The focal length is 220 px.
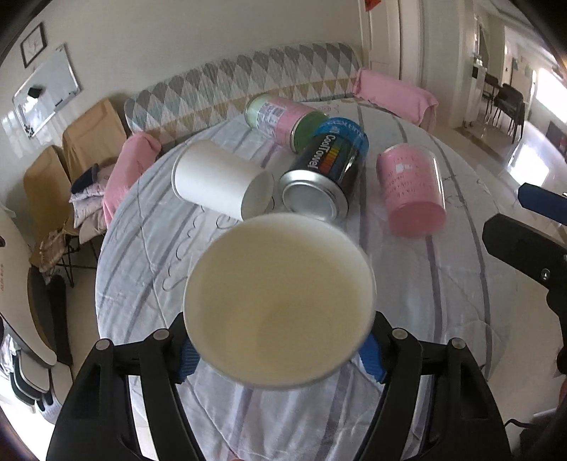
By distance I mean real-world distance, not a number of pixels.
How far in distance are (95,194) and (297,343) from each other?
1.301 meters

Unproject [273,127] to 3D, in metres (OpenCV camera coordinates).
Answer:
(-0.007, -0.135, 0.255)

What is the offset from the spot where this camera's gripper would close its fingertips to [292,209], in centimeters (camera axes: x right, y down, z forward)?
(1.3, -5.6, 6.5)

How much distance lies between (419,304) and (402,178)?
101 millimetres

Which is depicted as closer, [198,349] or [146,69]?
[198,349]

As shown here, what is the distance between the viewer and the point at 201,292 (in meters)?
0.081

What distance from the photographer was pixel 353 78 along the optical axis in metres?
1.183

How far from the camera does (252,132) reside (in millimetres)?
339

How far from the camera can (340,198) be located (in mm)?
163

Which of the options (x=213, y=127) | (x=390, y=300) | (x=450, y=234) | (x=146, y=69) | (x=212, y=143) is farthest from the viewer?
(x=146, y=69)

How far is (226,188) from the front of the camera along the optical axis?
18.1cm

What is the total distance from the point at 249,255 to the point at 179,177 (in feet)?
0.490

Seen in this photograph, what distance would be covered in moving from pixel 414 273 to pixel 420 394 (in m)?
0.098

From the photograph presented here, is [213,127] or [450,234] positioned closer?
[450,234]

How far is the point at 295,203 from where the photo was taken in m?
0.187

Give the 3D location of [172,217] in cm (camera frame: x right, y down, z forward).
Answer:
(-12.5, -1.8, 23.7)

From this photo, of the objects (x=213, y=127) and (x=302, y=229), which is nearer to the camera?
(x=302, y=229)

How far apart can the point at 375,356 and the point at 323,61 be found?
1.564m

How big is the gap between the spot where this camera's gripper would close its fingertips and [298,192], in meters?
0.083

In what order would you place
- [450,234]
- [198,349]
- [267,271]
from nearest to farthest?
[198,349] < [267,271] < [450,234]

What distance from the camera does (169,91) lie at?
3.032ft

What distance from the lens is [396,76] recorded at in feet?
5.927

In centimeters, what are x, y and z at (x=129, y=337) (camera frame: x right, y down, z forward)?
(-13.8, 9.7, 15.1)

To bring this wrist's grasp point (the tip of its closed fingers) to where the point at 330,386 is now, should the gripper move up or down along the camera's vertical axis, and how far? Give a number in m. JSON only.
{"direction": "down", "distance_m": 0.065}

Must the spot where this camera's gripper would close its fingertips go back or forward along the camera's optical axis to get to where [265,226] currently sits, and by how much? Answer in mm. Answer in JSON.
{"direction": "back", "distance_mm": 33}

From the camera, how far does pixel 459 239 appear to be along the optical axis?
0.525ft

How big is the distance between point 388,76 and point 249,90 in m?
0.896
